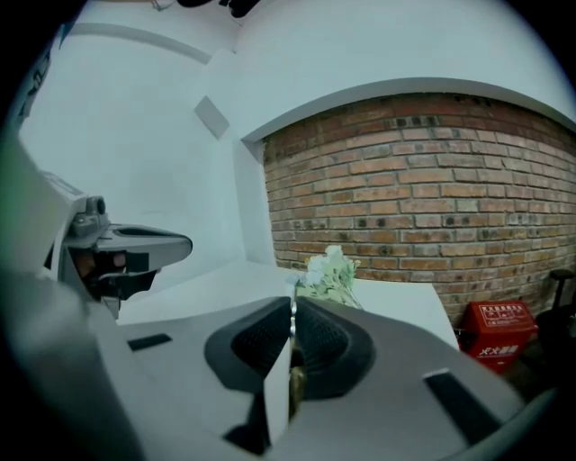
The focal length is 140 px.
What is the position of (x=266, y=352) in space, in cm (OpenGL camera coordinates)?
(-1.5, -8.0, -7.1)

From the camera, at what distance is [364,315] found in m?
0.068

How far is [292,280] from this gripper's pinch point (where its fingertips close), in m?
0.235

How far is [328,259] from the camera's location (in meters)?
0.309

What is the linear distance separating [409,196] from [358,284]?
1.307 feet

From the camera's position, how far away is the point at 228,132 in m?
0.626

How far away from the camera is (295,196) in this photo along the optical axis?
2.307 feet

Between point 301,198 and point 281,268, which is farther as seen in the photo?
point 301,198

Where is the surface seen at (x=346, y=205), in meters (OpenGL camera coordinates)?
(0.248, 0.108, -0.572)

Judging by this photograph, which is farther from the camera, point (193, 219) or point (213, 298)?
point (193, 219)

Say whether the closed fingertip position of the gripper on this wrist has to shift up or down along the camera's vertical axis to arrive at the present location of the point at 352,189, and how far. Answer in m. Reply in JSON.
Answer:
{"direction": "up", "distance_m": 0.229}

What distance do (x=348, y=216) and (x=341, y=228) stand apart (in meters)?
0.063

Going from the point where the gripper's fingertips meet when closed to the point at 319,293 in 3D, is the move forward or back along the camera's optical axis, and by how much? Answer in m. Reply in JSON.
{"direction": "forward", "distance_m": 0.188}

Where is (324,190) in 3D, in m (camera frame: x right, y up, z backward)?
(0.161, 0.186, -0.614)

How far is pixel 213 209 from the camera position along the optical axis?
27.35 inches

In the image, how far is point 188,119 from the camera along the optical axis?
1.711 feet

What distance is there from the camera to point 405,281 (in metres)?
0.468

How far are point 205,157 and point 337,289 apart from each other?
2.860ft

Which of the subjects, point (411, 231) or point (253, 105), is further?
point (253, 105)

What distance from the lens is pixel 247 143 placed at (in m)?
0.693

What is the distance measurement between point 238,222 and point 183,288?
393 millimetres

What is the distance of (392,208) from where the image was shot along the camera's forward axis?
46.8cm

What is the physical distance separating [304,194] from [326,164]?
0.178m

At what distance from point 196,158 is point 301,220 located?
66.6 cm

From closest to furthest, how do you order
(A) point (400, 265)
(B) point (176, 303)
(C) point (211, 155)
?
(B) point (176, 303) < (A) point (400, 265) < (C) point (211, 155)

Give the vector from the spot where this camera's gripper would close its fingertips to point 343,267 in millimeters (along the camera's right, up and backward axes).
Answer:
(134, -37, -199)

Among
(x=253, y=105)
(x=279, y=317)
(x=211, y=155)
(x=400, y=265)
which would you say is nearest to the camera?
(x=279, y=317)
